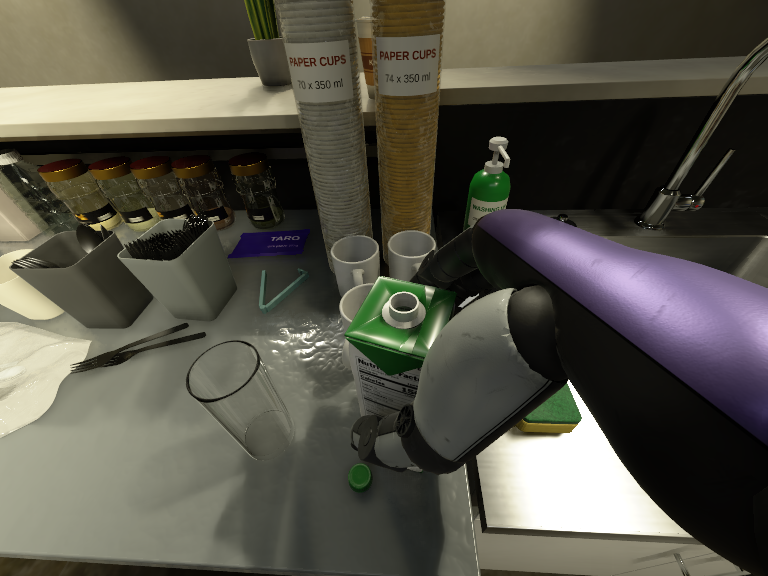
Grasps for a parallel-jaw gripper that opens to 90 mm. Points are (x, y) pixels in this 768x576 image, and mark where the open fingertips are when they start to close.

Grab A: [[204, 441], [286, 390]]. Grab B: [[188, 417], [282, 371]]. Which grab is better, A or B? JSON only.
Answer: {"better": "B", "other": "slips"}

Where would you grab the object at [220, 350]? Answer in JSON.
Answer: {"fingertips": [[190, 416], [273, 358]]}

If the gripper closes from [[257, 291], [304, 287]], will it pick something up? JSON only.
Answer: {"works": true}

